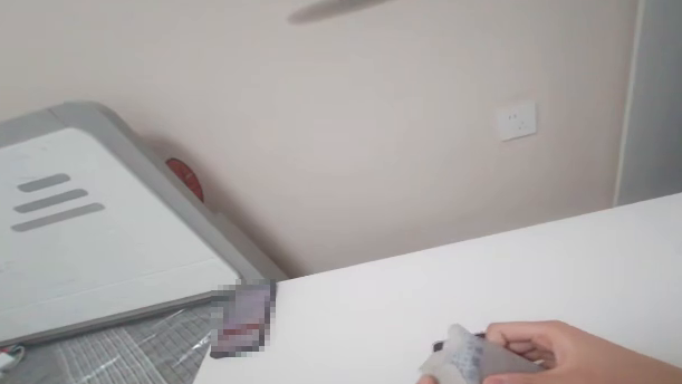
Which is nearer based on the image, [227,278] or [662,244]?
[662,244]

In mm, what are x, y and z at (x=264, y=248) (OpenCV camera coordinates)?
(-199, 204, 967)

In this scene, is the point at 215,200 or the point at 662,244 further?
the point at 215,200

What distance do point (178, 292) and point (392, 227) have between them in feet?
1.91

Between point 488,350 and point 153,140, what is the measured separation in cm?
84.7

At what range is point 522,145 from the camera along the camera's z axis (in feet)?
2.73

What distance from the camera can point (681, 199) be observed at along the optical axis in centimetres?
39.8

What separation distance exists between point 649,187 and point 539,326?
2.773ft

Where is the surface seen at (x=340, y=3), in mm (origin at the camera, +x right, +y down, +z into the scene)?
(8, -415, 701)

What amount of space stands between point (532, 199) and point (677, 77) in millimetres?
426

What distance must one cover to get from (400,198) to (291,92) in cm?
38.8

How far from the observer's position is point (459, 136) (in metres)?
0.82

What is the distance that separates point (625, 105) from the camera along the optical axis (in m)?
0.76

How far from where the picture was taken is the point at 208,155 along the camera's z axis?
0.86m

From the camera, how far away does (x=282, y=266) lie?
0.99 metres

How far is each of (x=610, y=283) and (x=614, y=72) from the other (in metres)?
0.65

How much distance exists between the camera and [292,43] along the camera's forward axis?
0.73m

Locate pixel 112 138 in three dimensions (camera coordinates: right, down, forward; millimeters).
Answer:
(-385, -111, 717)

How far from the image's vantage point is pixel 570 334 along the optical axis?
0.679ft

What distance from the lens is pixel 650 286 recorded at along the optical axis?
34.2 cm
